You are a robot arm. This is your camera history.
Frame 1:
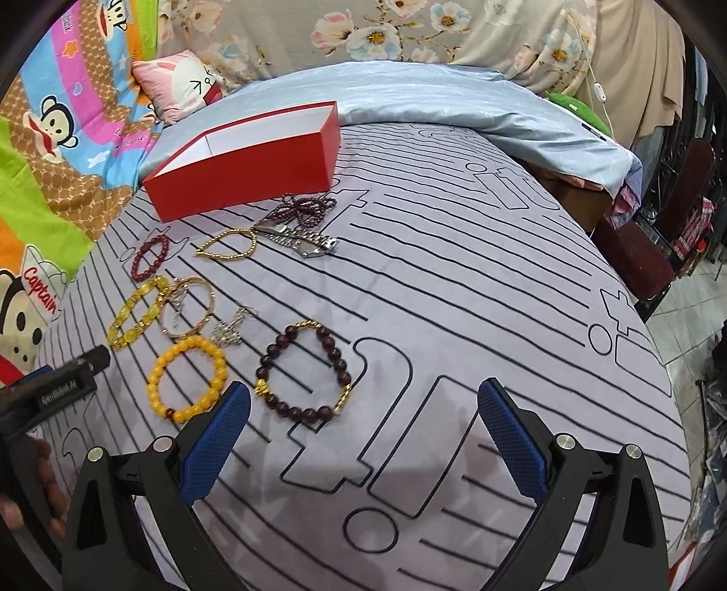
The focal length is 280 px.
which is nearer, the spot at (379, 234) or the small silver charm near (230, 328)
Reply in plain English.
Closer: the small silver charm near (230, 328)
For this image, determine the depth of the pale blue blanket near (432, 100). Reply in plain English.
Roughly 44.0 centimetres from the viewpoint.
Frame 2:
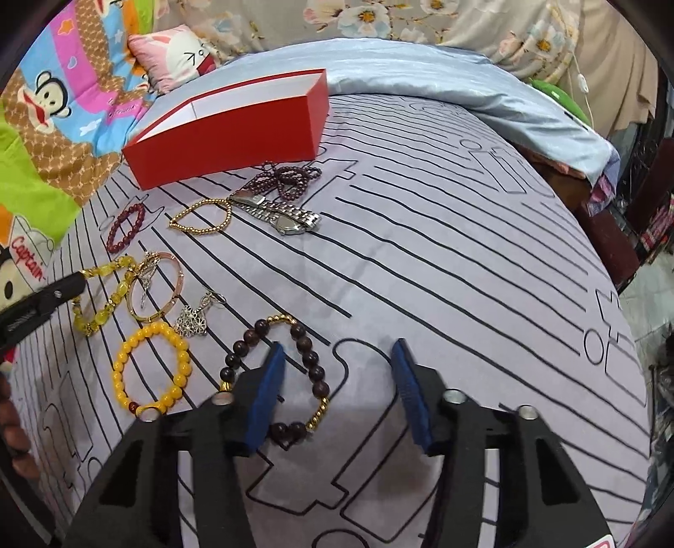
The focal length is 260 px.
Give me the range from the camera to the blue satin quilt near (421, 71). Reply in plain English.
The camera is 41.2 centimetres from the blue satin quilt near (421, 71).
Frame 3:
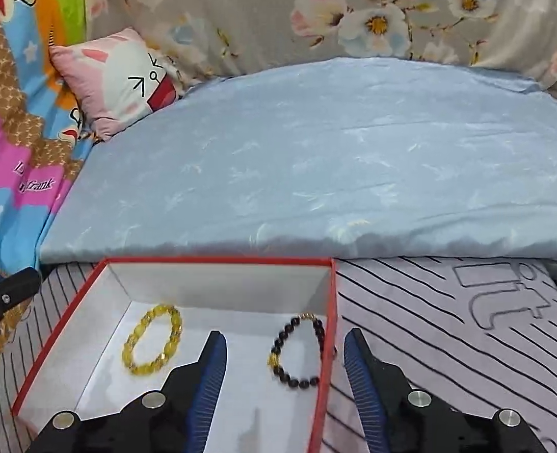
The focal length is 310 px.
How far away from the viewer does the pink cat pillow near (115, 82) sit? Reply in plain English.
About 74.6 centimetres.
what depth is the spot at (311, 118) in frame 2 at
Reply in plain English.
20.1 centimetres or so.
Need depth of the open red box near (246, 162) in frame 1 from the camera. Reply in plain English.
I'd say 23.7 centimetres.
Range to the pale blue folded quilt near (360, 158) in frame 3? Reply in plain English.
41.7 centimetres or so.
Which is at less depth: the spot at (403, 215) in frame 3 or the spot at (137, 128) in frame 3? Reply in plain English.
the spot at (403, 215) in frame 3
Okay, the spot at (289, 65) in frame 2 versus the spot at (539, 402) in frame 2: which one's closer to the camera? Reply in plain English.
the spot at (539, 402) in frame 2
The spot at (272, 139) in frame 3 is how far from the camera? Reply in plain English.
About 51.6 centimetres from the camera.
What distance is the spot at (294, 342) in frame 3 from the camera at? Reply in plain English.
About 24.7 centimetres from the camera.
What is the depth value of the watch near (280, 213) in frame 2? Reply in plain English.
18.3 centimetres from the camera.
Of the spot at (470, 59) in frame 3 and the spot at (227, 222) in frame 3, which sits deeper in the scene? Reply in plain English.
The spot at (470, 59) in frame 3 is the more distant one.
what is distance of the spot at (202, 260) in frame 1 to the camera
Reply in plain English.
Estimated at 22.7 centimetres.
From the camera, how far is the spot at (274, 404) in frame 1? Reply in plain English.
About 14.1 centimetres.
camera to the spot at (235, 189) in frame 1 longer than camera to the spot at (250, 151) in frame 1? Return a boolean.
true
